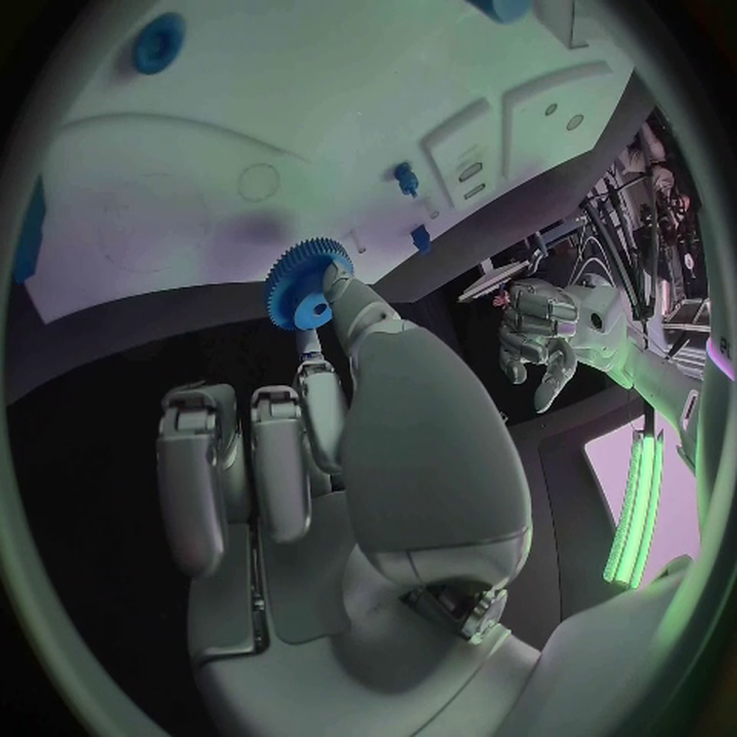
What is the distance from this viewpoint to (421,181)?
0.143 meters

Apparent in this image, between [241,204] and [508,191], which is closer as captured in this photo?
[241,204]

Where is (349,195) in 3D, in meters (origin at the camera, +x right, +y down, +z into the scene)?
(-0.010, -0.101, 0.131)

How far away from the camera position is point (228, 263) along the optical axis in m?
0.128

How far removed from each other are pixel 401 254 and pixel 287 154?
218mm

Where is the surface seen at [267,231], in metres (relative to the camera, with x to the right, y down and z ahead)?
(-0.067, -0.077, 0.124)

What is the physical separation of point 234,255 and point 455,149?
0.170 meters

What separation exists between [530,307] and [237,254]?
263mm

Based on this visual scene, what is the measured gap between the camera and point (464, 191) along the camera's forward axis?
0.160 m

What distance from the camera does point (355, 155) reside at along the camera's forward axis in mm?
100

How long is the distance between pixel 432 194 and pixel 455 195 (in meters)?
0.024

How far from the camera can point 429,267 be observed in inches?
15.86

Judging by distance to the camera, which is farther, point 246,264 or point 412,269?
point 412,269

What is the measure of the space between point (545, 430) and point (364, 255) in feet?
9.188

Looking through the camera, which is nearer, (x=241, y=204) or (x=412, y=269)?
(x=241, y=204)

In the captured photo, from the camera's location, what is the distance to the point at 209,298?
0.530ft

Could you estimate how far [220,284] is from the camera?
0.155m

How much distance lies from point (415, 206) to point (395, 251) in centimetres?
8.1

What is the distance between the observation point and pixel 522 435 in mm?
2011

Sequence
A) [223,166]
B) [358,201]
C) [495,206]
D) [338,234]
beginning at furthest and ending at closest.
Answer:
[495,206] > [338,234] > [358,201] > [223,166]

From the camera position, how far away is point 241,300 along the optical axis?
195 millimetres

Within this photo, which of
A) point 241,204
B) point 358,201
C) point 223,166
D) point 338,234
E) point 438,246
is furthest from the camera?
point 438,246

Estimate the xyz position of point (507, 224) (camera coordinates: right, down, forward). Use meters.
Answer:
(0.286, -0.228, 0.314)
